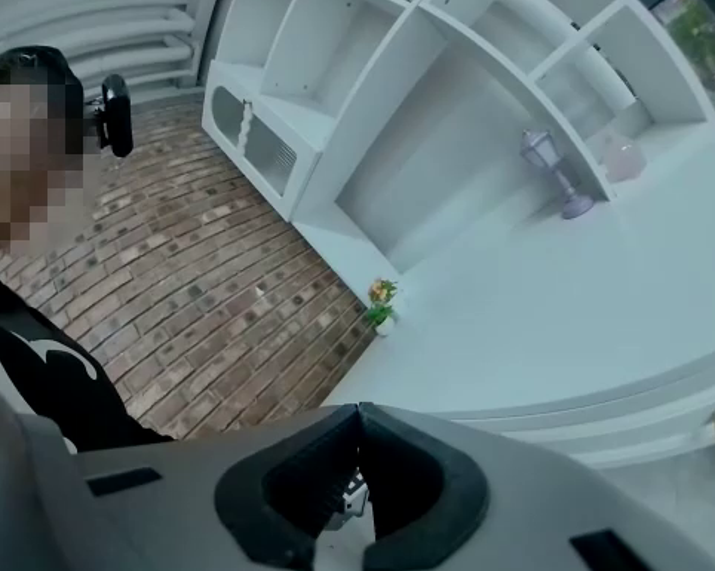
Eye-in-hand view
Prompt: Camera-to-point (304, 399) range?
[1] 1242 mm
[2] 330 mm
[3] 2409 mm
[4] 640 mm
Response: [4] 640 mm

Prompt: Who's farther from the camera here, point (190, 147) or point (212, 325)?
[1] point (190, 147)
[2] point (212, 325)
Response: [1] point (190, 147)

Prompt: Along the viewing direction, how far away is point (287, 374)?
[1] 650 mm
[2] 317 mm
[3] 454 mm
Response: [1] 650 mm

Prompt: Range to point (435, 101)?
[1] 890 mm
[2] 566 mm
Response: [2] 566 mm

